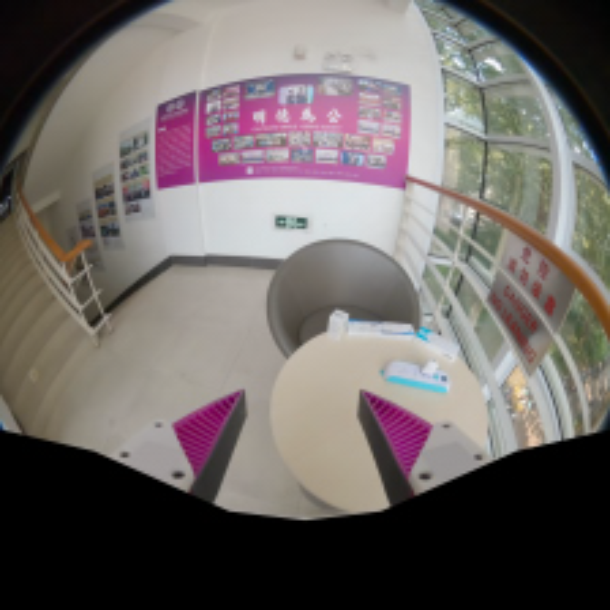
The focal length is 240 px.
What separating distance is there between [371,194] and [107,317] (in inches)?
110.68

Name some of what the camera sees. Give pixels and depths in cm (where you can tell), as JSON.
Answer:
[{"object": "orange handrail", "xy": [521, 227]}, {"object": "round white table", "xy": [341, 409], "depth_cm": 51.5}, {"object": "staircase railing", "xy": [55, 273]}, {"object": "pink poster board", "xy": [287, 129], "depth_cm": 182.0}]

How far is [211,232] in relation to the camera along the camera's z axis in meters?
2.58

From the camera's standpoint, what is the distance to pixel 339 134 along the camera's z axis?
1802 millimetres

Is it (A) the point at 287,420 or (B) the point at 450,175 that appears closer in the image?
(A) the point at 287,420

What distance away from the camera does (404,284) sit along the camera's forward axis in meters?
1.23

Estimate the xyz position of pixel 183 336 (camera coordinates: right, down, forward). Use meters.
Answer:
(-1.007, 0.266, 1.784)

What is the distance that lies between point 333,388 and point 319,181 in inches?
82.36

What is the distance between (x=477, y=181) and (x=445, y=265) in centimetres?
116.3

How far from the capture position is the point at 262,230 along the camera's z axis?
2.50 metres

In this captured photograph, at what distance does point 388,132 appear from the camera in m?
1.70

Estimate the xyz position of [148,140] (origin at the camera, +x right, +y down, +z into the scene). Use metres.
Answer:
(-1.917, -2.000, 1.843)

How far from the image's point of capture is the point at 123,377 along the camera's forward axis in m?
1.35

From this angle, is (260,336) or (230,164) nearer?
(260,336)

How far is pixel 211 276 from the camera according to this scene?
8.604 feet

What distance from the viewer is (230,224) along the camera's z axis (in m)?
2.50

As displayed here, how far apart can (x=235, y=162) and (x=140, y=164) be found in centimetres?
140.9
